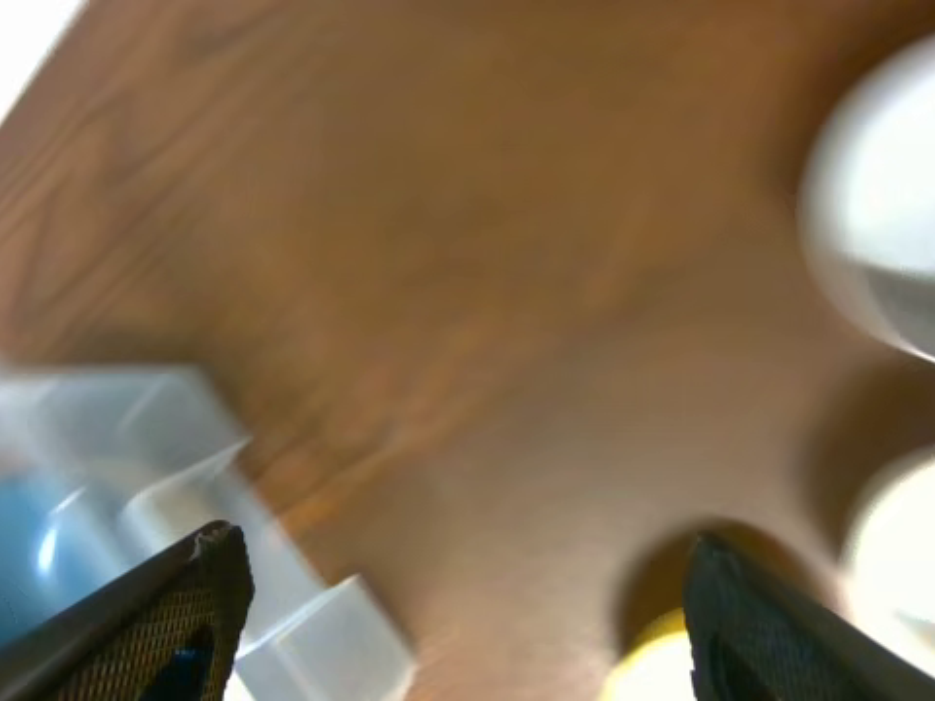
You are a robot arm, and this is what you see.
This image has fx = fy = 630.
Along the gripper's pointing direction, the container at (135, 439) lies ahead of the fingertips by 8.5 inches.
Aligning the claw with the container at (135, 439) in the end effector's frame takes 6.9 inches left and 4.5 inches down.
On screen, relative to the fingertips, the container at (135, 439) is higher.
